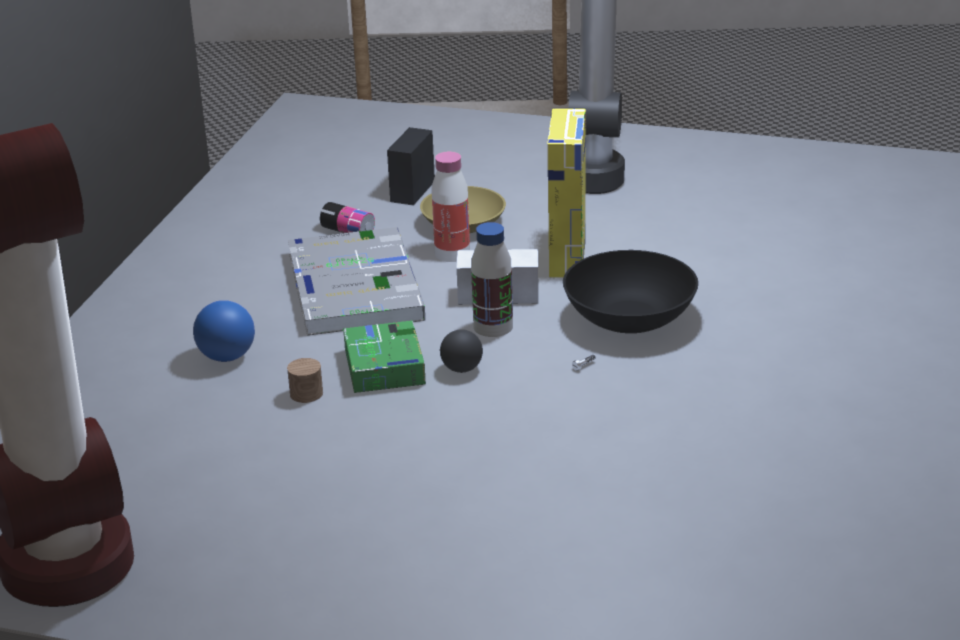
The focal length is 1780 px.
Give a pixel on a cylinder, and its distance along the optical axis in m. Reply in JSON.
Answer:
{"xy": [305, 380], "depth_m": 1.848}

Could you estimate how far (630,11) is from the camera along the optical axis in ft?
16.325

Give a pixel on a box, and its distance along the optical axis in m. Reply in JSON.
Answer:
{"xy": [384, 356], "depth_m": 1.884}

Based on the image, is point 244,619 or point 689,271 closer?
point 244,619

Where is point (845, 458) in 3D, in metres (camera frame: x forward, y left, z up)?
(1.745, -0.359, -0.136)

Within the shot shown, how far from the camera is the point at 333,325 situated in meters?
1.983

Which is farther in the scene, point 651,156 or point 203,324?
point 651,156

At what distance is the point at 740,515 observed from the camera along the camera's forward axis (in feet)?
5.482

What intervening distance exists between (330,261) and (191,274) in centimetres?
17.0

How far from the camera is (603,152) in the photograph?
2.247m

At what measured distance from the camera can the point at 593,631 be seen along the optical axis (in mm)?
1535

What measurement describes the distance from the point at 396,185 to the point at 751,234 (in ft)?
1.470

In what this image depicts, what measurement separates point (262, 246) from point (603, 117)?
0.451 meters

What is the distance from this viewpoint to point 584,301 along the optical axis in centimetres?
199.9

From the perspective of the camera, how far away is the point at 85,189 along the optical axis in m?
2.322

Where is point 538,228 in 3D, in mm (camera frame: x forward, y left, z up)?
(2185, -72, 112)

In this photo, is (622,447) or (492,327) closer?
(622,447)

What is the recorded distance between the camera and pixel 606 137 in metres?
2.239

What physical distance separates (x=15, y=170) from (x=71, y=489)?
0.314m
